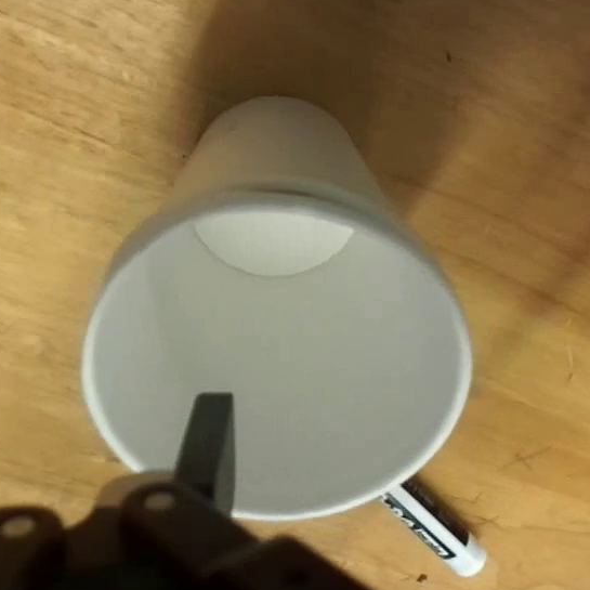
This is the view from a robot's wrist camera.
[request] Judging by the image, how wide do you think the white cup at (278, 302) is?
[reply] 8.4cm.
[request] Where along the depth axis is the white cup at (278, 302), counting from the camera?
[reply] 27.1cm.
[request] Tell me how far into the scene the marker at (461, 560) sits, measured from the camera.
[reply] 36.0cm.
